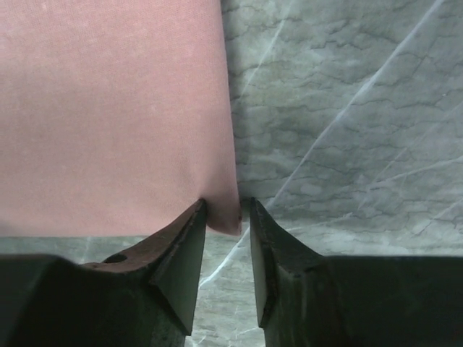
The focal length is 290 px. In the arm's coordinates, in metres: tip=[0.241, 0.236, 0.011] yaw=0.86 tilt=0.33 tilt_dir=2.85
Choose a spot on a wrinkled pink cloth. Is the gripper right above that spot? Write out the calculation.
Wrinkled pink cloth: pixel (116, 133)
Where the gripper would land: (227, 206)
Gap right in the image ≈ -0.052 m
Gap up in the image ≈ 0.039 m
Image right, in the arm's axes = (cos(yaw), sin(yaw)) = (cos(0.86), sin(0.86)) = (0.652, 0.758)
Image up, in the arm's axes = (-sin(yaw), cos(yaw)) = (-0.758, 0.652)
Move = gap right * image right + gap up * image up = -0.052 * (0.652, 0.758) + 0.039 * (-0.758, 0.652) = (-0.063, -0.014) m
New position = tip + move = (0.241, 0.236) + (-0.063, -0.014) = (0.178, 0.222) m
Distance to move = sqrt((-0.063)^2 + (-0.014)^2) = 0.065 m
Lined up (within 0.02 m)? 0.065 >= 0.02, so no
